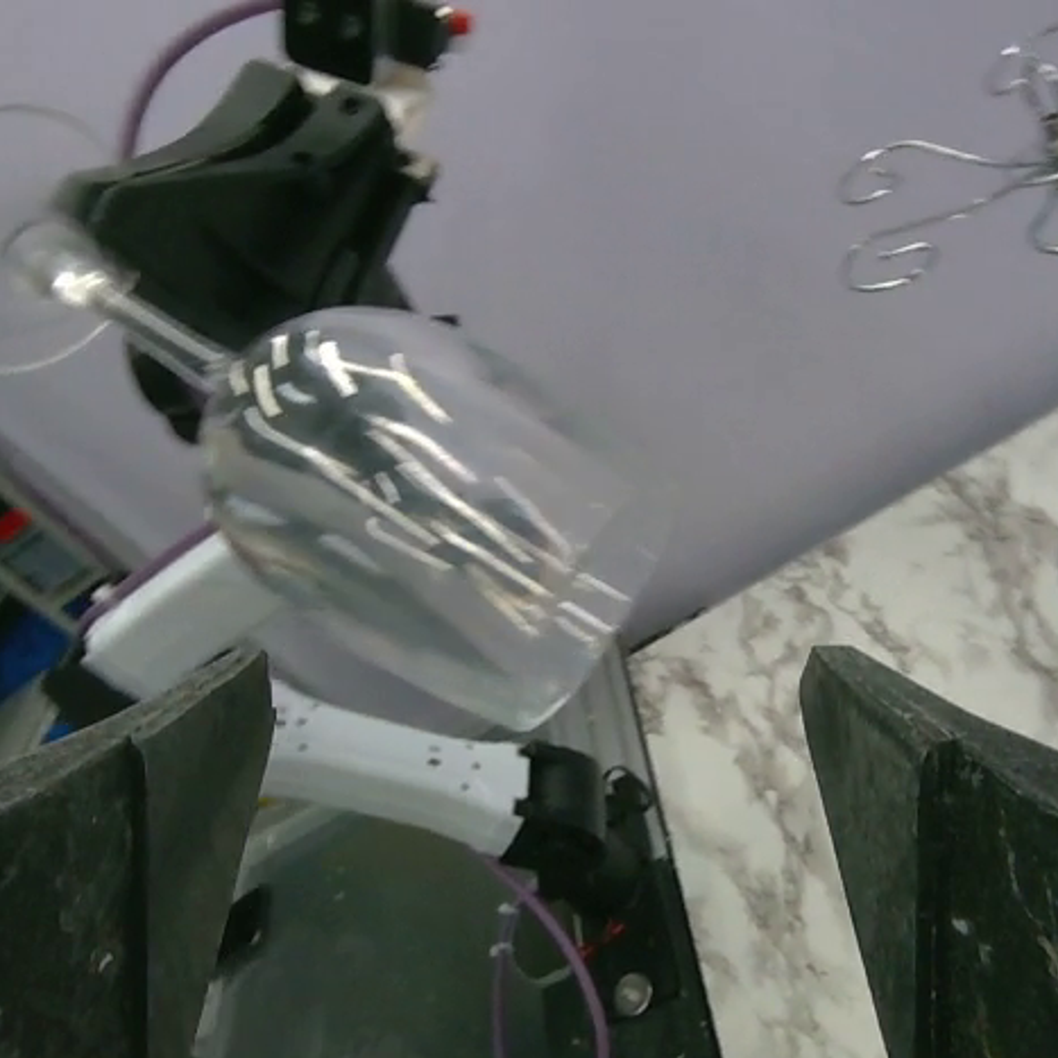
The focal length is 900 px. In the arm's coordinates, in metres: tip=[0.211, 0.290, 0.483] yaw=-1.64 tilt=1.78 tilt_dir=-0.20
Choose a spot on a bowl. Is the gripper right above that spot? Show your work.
Bowl: pixel (417, 508)
Where the gripper would land: below the picture
Error right in the picture: about -0.012 m
Error up in the picture: about 0.025 m
Picture right, in the arm's axes = (cos(yaw), sin(yaw)) = (cos(-1.64), sin(-1.64)) = (-0.069, -0.998)
Picture up, in the arm's axes = (-sin(yaw), cos(yaw)) = (0.998, -0.069)
Move = error right * picture right + error up * picture up = -0.012 * (-0.069, -0.998) + 0.025 * (0.998, -0.069) = (0.026, 0.010) m
New position = tip + move = (0.211, 0.290) + (0.026, 0.010) = (0.237, 0.300) m
Length of the move = sqrt(0.026^2 + 0.010^2) = 0.028 m
Lined up (within 0.02 m)? 0.028 >= 0.02, so no
